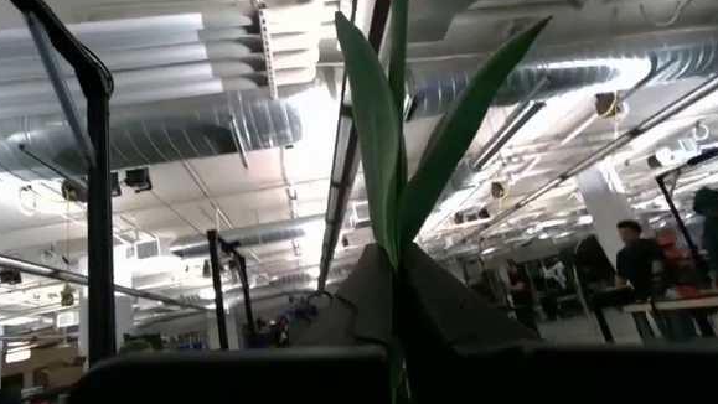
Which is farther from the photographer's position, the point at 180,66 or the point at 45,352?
the point at 45,352

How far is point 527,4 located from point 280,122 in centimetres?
204.5

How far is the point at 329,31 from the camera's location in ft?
7.190

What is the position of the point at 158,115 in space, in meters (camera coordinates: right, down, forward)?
(-1.334, -0.572, 2.633)

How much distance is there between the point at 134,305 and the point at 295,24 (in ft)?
14.414

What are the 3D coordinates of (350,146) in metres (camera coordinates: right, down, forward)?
(-0.061, -0.382, 2.771)

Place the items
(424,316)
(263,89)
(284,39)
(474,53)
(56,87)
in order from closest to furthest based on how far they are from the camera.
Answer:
1. (424,316)
2. (56,87)
3. (284,39)
4. (263,89)
5. (474,53)

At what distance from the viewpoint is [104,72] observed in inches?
36.27

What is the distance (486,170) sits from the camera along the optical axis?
5.102m

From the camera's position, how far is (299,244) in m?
5.214

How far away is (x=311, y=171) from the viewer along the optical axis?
4.209 m

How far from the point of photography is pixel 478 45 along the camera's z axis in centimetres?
326.4

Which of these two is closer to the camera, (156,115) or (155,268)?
(156,115)

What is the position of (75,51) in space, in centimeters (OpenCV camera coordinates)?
(-59.8, -31.7, 82.7)

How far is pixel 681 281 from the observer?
10.938 feet

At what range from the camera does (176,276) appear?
16.779ft

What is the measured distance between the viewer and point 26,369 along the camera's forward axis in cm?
464.0

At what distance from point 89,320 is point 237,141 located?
2385 millimetres

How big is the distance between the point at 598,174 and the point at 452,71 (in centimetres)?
293.6

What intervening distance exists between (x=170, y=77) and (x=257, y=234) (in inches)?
121.85

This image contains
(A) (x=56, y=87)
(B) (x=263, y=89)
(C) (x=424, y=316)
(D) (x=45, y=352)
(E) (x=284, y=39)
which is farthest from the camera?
(D) (x=45, y=352)

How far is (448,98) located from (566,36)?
1.157m
